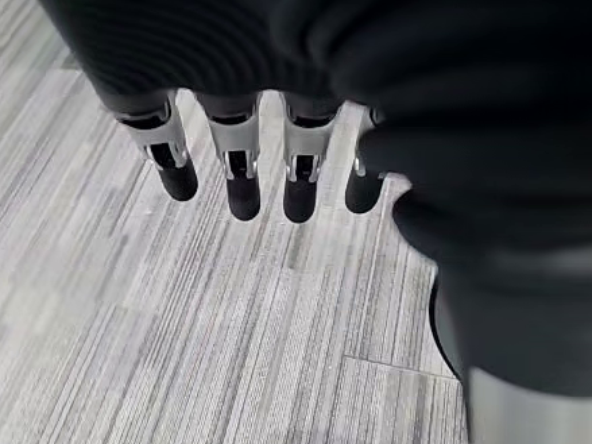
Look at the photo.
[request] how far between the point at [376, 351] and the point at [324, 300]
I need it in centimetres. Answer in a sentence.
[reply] As the crow flies, the point at [376, 351] to the point at [324, 300] is 10.3 cm.
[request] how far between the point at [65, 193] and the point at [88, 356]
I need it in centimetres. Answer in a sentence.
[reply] As the crow flies, the point at [65, 193] to the point at [88, 356] is 32.6 cm.
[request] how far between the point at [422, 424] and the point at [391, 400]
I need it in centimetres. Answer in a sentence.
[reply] As the crow flies, the point at [422, 424] to the point at [391, 400] is 4.5 cm.
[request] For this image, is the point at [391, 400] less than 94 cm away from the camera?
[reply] yes
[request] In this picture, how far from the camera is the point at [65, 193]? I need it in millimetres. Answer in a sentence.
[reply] In this image, the depth of the point at [65, 193] is roughly 770 mm.
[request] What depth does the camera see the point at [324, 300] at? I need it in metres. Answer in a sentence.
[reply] Relative to the camera, the point at [324, 300] sits at a depth of 0.604 m.
